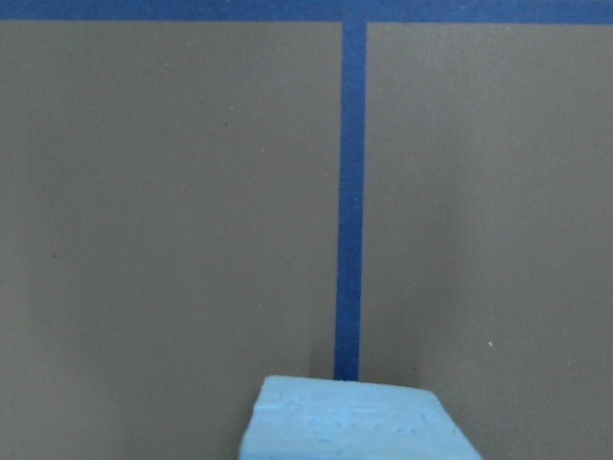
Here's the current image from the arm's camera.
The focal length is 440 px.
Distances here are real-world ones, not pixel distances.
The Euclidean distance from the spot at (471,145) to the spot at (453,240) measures four centimetres.
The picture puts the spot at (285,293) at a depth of eighteen centimetres.
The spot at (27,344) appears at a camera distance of eighteen centimetres.
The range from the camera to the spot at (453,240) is eighteen centimetres.
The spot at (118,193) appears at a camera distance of eighteen centimetres.
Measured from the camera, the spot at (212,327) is eighteen centimetres away.
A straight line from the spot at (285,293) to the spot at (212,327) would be three centimetres long.
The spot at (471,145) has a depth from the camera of eighteen centimetres.
